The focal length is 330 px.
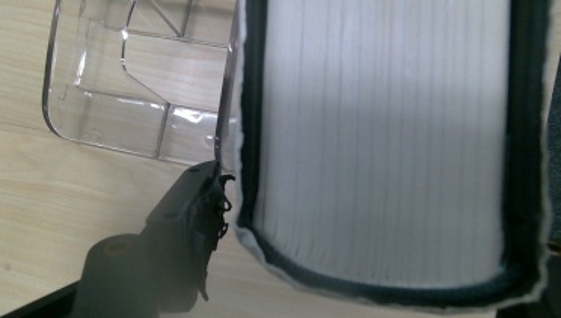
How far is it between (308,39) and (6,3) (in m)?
0.346

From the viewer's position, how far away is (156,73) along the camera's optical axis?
0.891 feet

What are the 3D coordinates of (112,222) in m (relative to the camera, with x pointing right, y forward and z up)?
(-0.138, 0.267, -0.052)

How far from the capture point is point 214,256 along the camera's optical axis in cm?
25.8

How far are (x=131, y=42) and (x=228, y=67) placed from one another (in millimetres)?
85

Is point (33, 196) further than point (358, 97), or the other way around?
point (33, 196)

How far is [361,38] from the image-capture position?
0.065 meters

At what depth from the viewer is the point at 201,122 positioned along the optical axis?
0.265 m

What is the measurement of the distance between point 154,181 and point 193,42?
118 mm

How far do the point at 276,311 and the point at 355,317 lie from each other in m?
0.060

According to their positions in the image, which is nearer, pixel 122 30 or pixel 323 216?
pixel 323 216

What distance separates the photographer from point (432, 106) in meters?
0.063

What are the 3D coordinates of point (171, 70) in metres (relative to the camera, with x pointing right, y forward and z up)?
(-0.090, 0.271, 0.073)

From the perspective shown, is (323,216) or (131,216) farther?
(131,216)

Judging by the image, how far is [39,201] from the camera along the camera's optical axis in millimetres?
273

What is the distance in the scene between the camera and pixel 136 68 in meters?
0.273

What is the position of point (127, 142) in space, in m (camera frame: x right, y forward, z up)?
(-0.126, 0.270, 0.014)

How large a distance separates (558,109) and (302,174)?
1.138 metres

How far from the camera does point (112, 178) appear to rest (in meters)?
0.269

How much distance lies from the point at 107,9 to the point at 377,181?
0.300m

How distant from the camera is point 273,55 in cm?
6.7
